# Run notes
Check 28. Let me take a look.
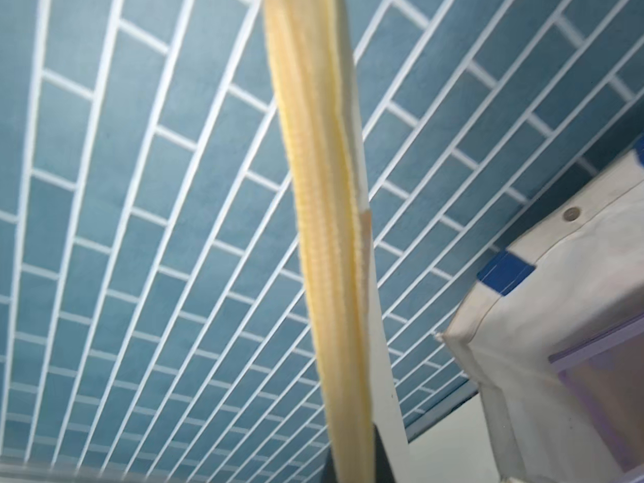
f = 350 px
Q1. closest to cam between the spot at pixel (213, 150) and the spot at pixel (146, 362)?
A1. The spot at pixel (213, 150).

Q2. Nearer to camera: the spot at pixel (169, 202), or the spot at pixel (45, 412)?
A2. The spot at pixel (169, 202).

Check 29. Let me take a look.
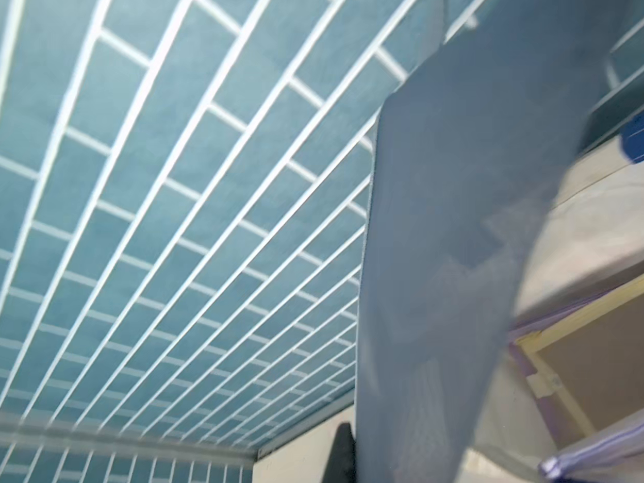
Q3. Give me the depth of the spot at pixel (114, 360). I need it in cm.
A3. ~55.0 cm.

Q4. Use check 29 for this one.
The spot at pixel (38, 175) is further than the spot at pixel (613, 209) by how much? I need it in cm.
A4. ~6.7 cm.

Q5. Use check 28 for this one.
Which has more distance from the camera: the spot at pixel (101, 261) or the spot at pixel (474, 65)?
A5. The spot at pixel (101, 261).

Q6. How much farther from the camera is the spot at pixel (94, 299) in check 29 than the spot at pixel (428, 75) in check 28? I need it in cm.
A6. 16.4 cm.

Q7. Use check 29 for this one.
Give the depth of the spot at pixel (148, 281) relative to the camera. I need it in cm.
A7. ~43.7 cm.

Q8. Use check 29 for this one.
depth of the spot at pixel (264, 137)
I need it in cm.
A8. ~32.0 cm.

